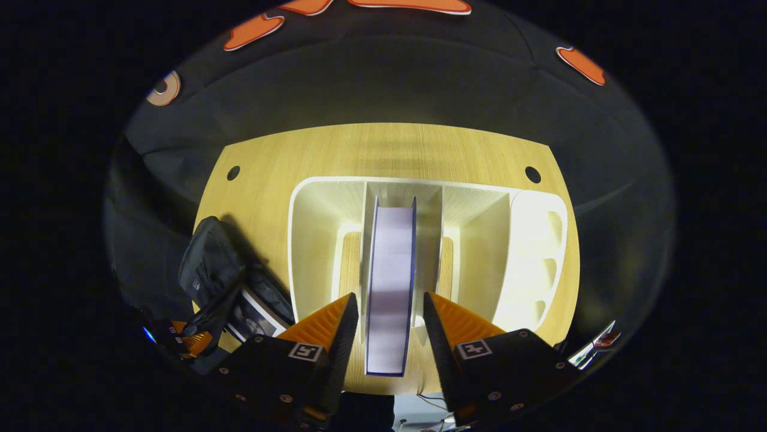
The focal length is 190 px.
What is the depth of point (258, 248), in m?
0.37
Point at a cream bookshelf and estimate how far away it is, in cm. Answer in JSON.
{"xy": [311, 240], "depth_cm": 25.8}
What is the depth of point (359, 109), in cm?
36.3
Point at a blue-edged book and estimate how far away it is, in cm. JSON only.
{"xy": [389, 270], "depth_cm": 12.7}
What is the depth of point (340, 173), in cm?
40.5
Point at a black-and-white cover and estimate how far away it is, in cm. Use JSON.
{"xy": [256, 321], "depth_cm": 27.8}
